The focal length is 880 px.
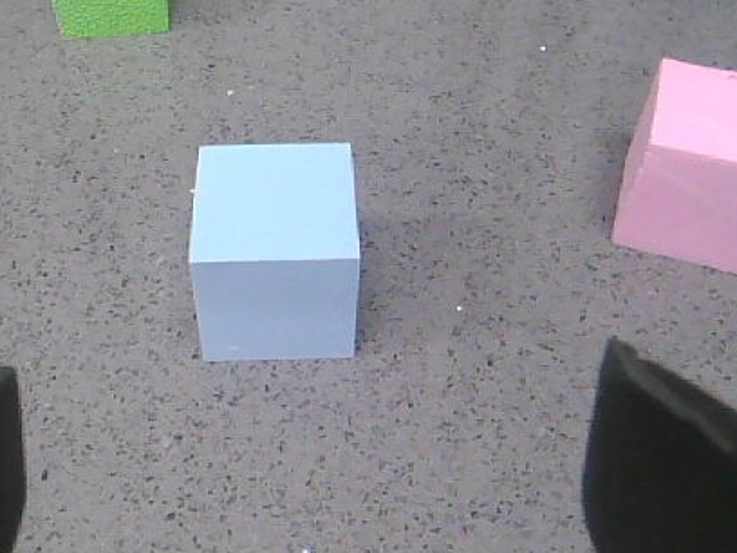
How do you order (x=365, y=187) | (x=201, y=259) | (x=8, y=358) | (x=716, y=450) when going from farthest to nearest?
(x=365, y=187)
(x=8, y=358)
(x=201, y=259)
(x=716, y=450)

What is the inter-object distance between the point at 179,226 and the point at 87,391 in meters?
0.091

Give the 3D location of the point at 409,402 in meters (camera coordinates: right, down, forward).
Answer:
(0.015, 0.047, 0.343)

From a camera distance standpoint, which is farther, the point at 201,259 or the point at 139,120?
the point at 139,120

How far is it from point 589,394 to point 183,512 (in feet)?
0.516

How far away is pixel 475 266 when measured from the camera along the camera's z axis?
0.388m

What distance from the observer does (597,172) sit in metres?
0.430

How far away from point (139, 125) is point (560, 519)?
271 millimetres

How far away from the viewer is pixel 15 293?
0.367 metres

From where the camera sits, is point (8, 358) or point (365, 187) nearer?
point (8, 358)

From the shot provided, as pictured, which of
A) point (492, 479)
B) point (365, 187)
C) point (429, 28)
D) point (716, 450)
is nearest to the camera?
point (716, 450)

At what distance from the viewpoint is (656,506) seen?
0.315ft

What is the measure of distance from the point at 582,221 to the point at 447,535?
6.49 inches

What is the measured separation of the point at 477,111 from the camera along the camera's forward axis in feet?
1.500

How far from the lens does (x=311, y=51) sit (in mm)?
486

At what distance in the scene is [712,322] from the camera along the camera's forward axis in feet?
1.228

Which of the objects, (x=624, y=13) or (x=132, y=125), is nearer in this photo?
(x=132, y=125)

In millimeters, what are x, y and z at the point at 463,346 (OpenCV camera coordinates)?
(38, 28, 361)

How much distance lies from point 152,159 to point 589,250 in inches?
8.20

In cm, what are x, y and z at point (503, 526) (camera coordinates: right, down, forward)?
(4.5, 8.4, 31.3)

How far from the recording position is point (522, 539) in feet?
1.019

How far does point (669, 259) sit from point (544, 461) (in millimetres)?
119

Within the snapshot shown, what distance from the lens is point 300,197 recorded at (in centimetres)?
32.5
